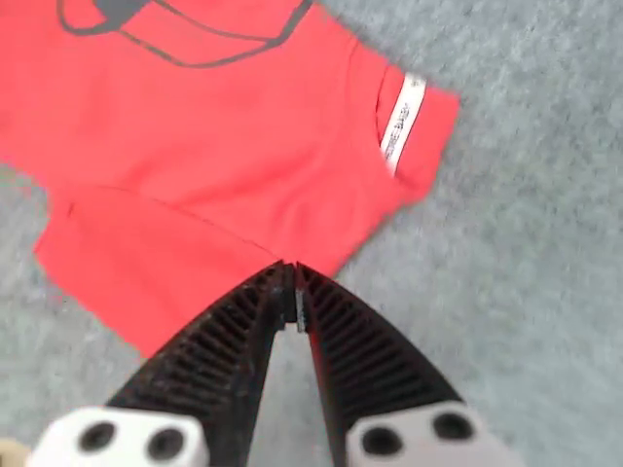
Along whichever side is longest, how long is the white label strip at (401, 119)? Tell me briefly.
Answer:
I'd say 1.8 in.
What's the actual width across the white label strip at (401, 119)? Tell me briefly.
Answer:
Somewhere near 0.5 in.
Estimate the distance between the camera and the white label strip at (401, 119). Tell me briefly.
Answer:
Looks like 9.1 in.
